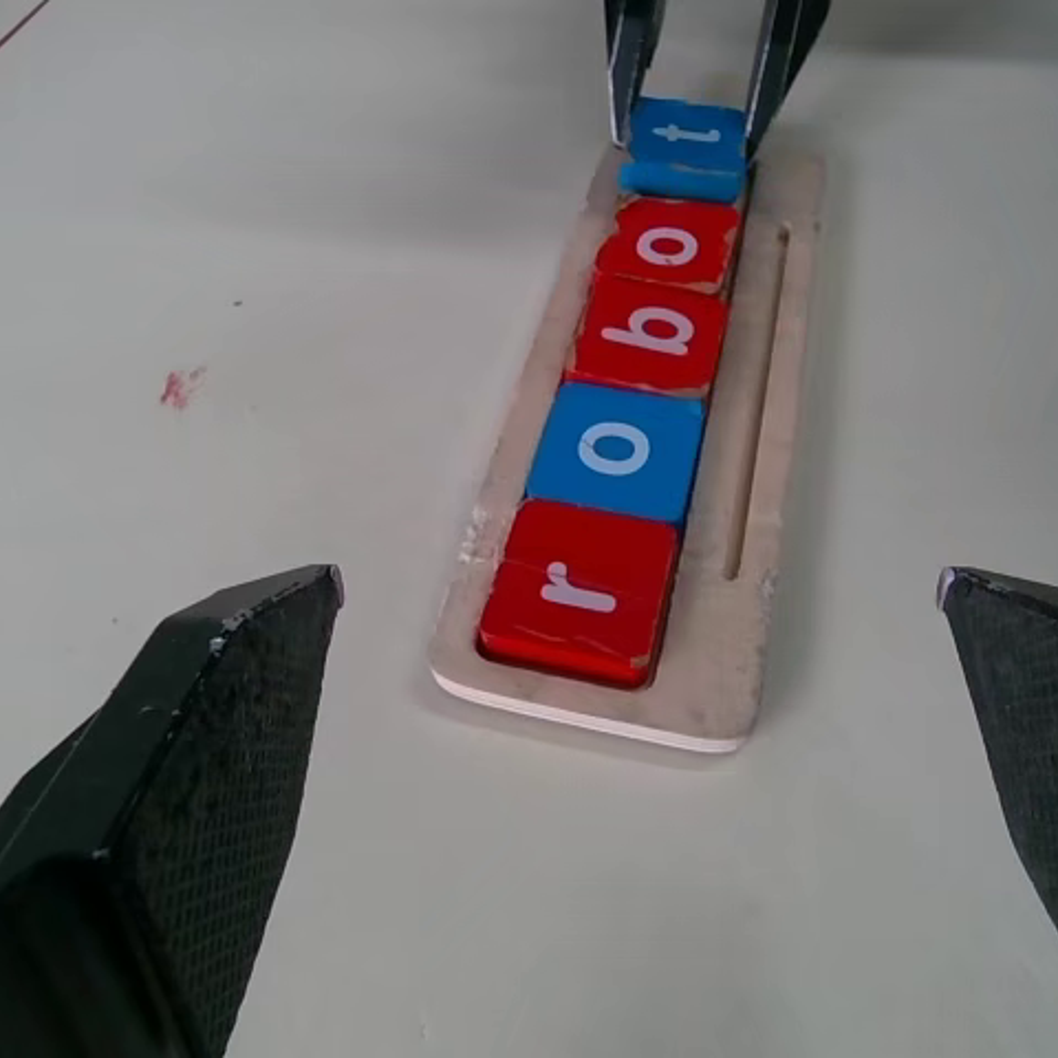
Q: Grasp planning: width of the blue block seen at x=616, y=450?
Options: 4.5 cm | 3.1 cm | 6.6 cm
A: 3.1 cm
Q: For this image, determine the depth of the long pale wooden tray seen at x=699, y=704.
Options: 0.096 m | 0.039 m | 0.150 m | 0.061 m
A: 0.150 m
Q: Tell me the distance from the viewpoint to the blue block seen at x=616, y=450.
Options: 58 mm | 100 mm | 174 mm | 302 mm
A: 174 mm
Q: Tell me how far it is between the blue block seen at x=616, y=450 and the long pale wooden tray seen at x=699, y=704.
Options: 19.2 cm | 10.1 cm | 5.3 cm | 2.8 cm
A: 5.3 cm
